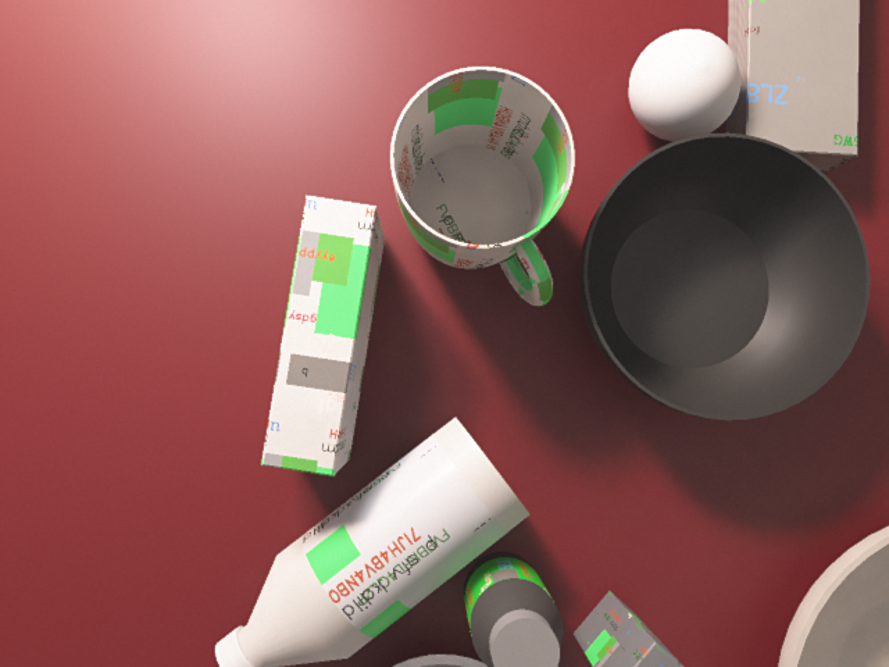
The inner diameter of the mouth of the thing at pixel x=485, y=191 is 8 cm.
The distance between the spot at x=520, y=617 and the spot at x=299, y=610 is 11 cm.
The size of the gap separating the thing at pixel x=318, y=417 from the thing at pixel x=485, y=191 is 1 cm.
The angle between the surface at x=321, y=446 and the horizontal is 0 degrees.
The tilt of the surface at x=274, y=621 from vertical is 54 degrees.
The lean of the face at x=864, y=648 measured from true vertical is 90 degrees.
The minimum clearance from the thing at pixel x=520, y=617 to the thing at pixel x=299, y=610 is 1 cm.
